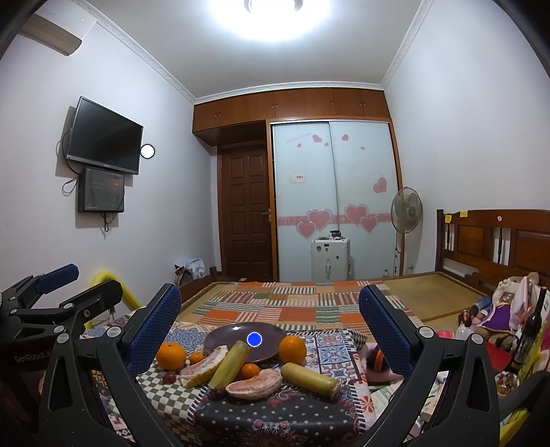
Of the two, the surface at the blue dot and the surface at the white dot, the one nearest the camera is the surface at the blue dot.
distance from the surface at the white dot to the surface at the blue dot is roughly 188 cm
